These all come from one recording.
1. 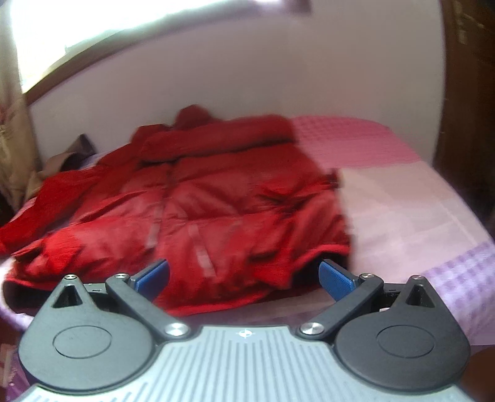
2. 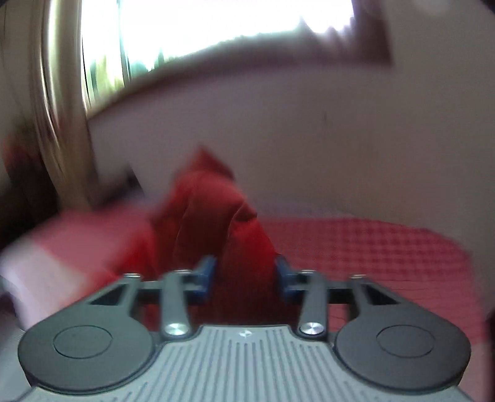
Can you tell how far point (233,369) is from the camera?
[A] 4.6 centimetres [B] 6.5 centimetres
A
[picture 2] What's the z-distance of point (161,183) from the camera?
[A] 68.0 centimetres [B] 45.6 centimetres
A
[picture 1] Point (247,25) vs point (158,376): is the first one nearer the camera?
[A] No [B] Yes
A
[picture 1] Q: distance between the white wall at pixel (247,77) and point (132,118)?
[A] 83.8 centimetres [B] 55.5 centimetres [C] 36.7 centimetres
C
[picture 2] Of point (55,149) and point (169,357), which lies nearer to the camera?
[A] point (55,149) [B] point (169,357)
B
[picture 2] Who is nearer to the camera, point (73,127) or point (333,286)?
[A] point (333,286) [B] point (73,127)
A
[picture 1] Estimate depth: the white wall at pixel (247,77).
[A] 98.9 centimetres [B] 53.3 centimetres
B
